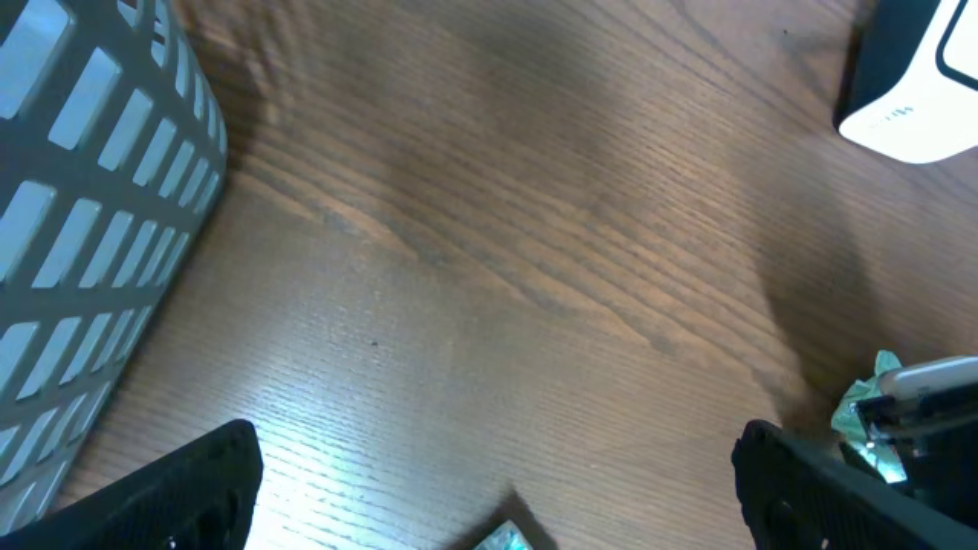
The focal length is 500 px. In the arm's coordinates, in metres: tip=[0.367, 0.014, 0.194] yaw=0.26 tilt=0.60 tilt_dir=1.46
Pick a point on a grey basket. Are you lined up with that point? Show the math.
Grey basket: pixel (113, 135)
Where the gripper would land if lowered vertically: (408, 363)
Offset right in the image ≈ -0.092 m
Offset up in the image ≈ 0.074 m
Image right, in the arm's axes = (cos(yaw), sin(yaw)) = (cos(0.26), sin(0.26)) = (0.966, 0.257)
Image up, in the arm's axes = (-sin(yaw), cos(yaw)) = (-0.257, 0.966)
Move = offset right × image right + offset up × image up = -0.092 × (0.966, 0.257) + 0.074 × (-0.257, 0.966) = (-0.108, 0.048) m
New position = tip + move = (0.367, 0.014) + (-0.108, 0.048) = (0.259, 0.062) m
Length of the move = √((-0.108)² + 0.048²) = 0.118 m
Lined up (within 0.02 m)? 0.118 ≥ 0.02, so no
